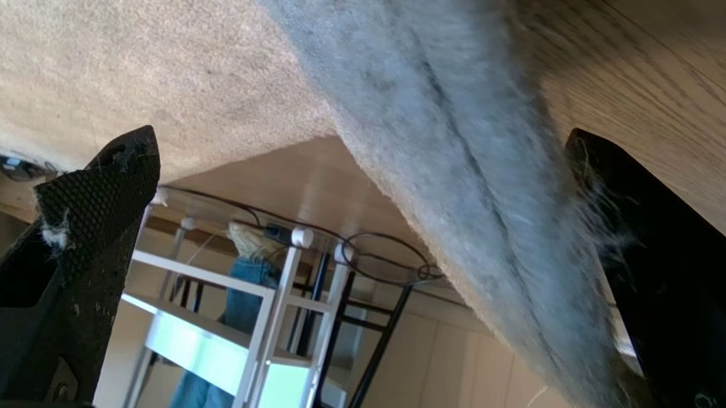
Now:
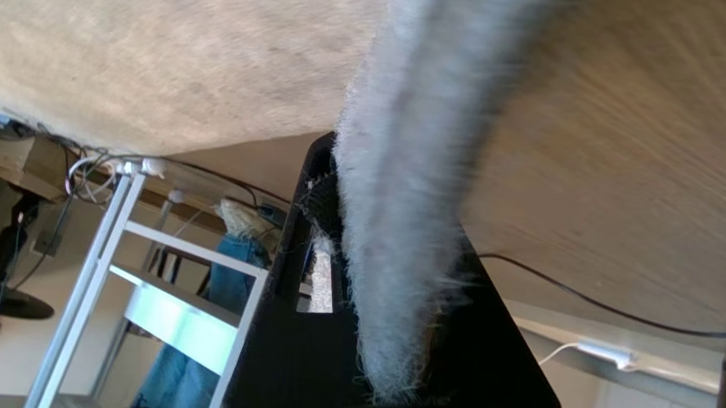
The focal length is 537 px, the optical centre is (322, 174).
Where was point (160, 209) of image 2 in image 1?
[174, 237]
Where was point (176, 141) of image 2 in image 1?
[167, 169]
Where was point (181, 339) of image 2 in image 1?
[200, 365]
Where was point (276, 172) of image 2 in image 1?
[272, 193]
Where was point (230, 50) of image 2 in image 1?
[174, 76]
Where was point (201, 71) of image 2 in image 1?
[159, 99]
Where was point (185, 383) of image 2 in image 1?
out of view
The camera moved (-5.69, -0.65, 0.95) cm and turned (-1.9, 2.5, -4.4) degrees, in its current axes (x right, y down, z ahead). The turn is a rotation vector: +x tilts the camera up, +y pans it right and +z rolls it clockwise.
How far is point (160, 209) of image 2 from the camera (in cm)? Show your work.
Same point in image 1: (174, 237)
Lens distortion: small
Without the rotation = (174, 237) rotated by (1.9, -2.5, 4.4) degrees = (145, 207)
Disparity in x = 145 − 160 = -15 px
Pixels from centre = 145 − 322 = -177 px
Depth = (focal length × move right − pixels from centre × move ahead) ÷ disparity = (537 × (-5.69) − (-177) × 0.95) ÷ (-15) = (-3055.53 − (-168.15)) ÷ (-15) = -2887.38 ÷ (-15) = 192.5 cm
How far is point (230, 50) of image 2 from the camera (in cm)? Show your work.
Same point in image 1: (174, 76)
Lens distortion: small
Without the rotation = (174, 76) rotated by (1.9, -2.5, 4.4) degrees = (156, 44)
Disparity in x = 156 − 230 = -74 px
Pixels from centre = 156 − 322 = -166 px
Depth = (focal length × move right − pixels from centre × move ahead) ÷ disparity = (537 × (-5.69) − (-166) × 0.95) ÷ (-74) = (-3055.53 − (-157.7)) ÷ (-74) = -2897.83 ÷ (-74) = 39.2 cm
